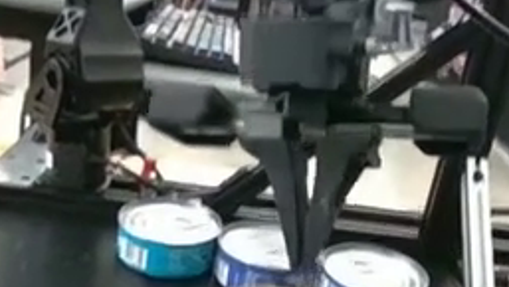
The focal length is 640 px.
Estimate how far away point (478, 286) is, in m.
0.551
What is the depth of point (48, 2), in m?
0.838
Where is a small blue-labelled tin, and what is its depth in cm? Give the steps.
Position in the image: (169, 228)
Edge pixels: (117, 238), (216, 238)
Size in pixels = 216 - 117 = 99 px
Physical size ≈ 7.9 cm
Depth = focal length * physical size / size in pixels = 640 * 7.9 / 99 = 51.1 cm
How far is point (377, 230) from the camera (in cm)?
63.9
